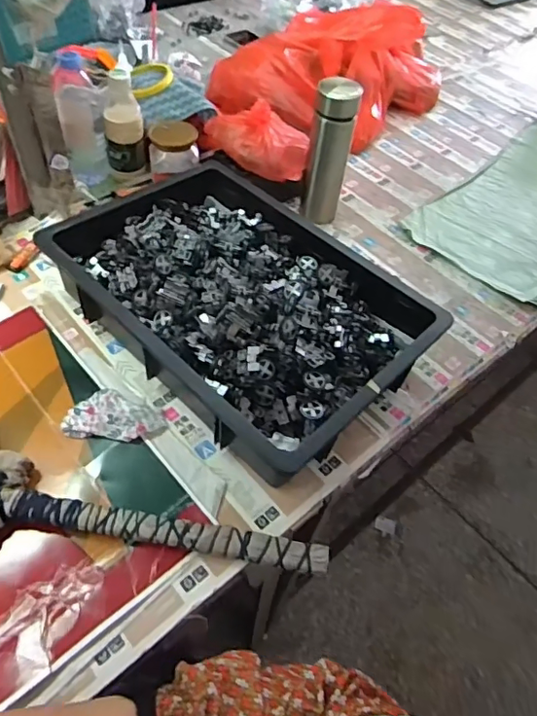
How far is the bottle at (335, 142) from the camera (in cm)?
81.2
